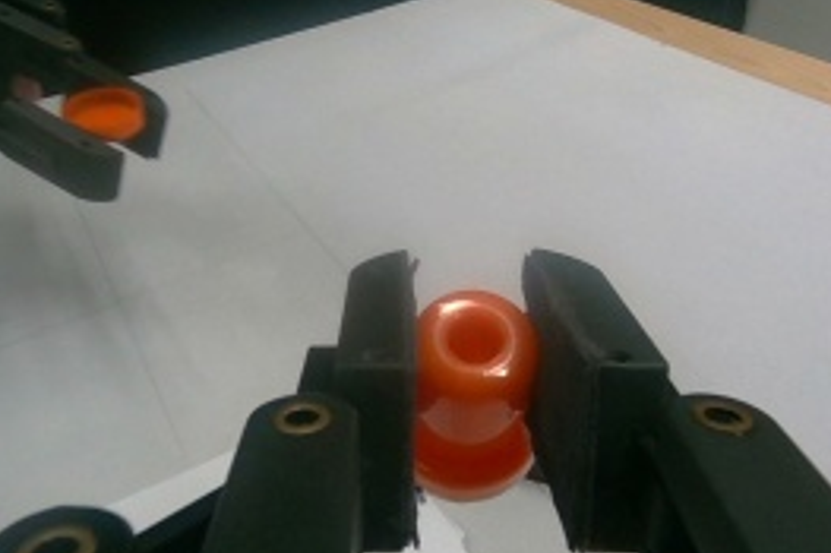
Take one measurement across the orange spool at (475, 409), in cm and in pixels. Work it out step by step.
Actual span ~ 2.9 cm
Endpoints: (473, 498), (478, 293)
Span in pixels = sqrt((478 - 473)**2 + (498 - 293)**2) = 205 px
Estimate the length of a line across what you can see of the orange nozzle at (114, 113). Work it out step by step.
Actual span ~ 2.6 cm
Endpoints: (64, 113), (143, 113)
Span in pixels = 143 - 64 = 79 px
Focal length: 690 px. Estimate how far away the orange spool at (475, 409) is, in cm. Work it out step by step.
Distance = focal length * actual span / span in pixels = 690 * 2.9 / 205 = 9.8 cm
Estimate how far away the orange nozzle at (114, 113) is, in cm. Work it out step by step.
Distance = focal length * actual span / span in pixels = 690 * 2.6 / 79 = 22.7 cm
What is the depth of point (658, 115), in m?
0.394
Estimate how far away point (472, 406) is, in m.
0.091
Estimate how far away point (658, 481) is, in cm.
7.2
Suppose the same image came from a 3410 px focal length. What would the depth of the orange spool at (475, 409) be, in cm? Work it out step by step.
Distance = focal length * actual span / span in pixels = 3410 * 2.9 / 205 = 48.2 cm
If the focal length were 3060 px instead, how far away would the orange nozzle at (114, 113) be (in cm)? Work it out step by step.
Distance = focal length * actual span / span in pixels = 3060 * 2.6 / 79 = 100.7 cm
